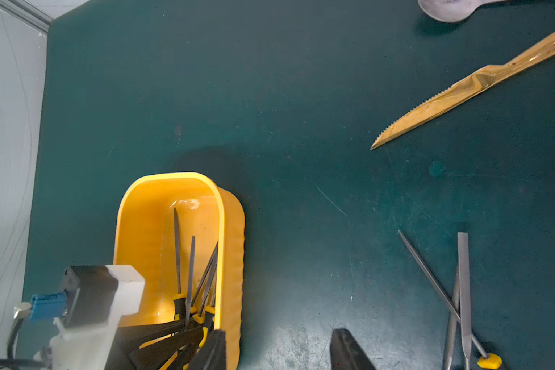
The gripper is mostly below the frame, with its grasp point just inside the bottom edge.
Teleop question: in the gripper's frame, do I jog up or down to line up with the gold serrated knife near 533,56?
Up.
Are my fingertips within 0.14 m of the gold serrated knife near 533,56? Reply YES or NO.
NO.
